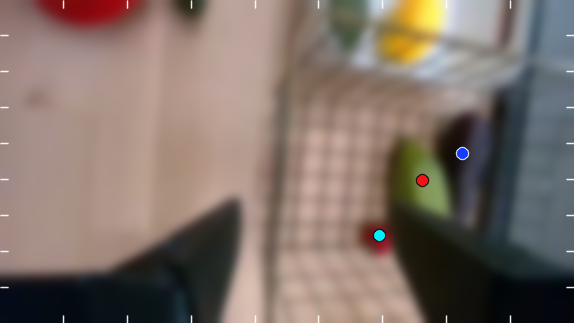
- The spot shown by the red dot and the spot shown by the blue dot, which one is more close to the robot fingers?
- The spot shown by the red dot.
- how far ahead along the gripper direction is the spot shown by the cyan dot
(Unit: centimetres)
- 16.3 centimetres.
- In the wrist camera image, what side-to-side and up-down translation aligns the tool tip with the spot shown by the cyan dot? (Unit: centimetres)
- Right: 8.6 centimetres, down: 12.5 centimetres.
